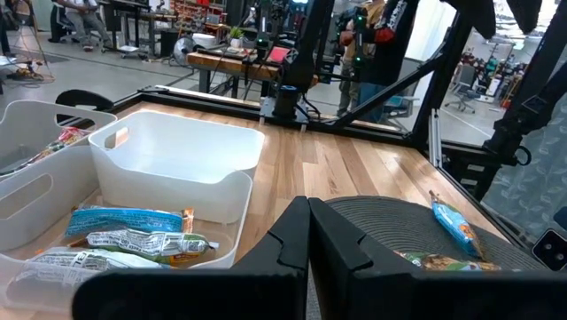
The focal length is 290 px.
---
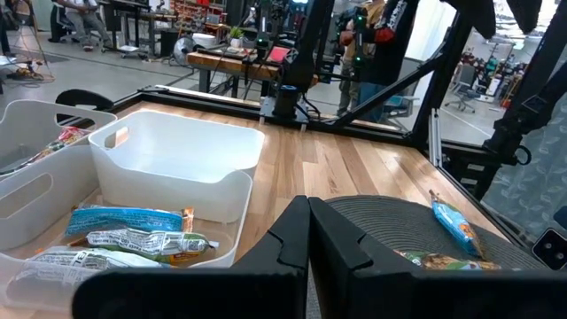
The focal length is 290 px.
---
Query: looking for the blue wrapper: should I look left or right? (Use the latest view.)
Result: Left.
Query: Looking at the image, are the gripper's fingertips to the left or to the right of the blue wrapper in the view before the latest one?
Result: Right.
